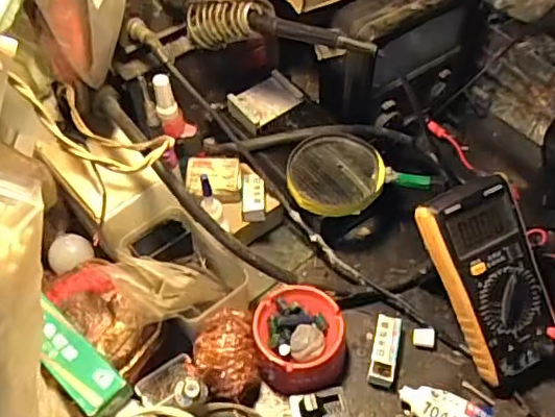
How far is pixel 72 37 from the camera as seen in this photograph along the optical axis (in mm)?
513

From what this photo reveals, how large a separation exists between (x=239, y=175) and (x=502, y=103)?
340 mm

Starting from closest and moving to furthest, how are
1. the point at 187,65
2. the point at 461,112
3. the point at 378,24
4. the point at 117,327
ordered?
the point at 117,327
the point at 378,24
the point at 187,65
the point at 461,112

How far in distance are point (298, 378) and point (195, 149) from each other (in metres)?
0.252

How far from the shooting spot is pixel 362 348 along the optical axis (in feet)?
1.790

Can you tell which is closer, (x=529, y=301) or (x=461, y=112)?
(x=529, y=301)

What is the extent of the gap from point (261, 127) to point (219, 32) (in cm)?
11.4

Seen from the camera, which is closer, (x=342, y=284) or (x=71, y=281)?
(x=71, y=281)

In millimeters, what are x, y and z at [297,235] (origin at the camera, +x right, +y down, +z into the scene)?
(21, 28, 615)

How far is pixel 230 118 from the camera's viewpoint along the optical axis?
2.112 ft

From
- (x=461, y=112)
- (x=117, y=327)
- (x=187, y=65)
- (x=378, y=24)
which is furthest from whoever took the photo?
(x=461, y=112)

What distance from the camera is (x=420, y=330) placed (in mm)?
541

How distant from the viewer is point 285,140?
595mm

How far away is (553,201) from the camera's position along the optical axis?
2.067 feet

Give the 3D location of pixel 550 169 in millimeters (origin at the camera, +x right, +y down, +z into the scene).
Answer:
(293, -42, 629)

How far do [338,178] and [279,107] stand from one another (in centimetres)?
11.1

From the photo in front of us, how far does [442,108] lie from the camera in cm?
68.4

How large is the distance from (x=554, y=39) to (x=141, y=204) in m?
0.505

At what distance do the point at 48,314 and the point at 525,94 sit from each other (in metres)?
0.548

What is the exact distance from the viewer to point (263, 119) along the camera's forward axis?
626 mm

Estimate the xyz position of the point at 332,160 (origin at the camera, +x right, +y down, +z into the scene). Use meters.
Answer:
(0.055, -0.049, 0.593)

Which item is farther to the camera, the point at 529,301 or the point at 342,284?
the point at 342,284

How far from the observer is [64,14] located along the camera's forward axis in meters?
0.499
